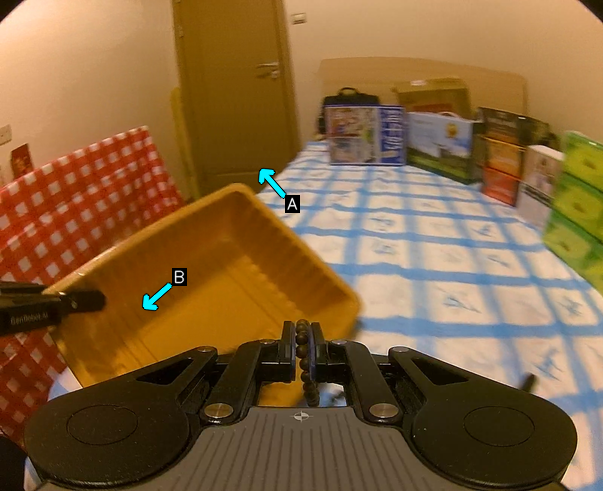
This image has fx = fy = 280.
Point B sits 262mm from the camera.
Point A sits 2040mm from the camera.
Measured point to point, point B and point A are 1924mm apart.
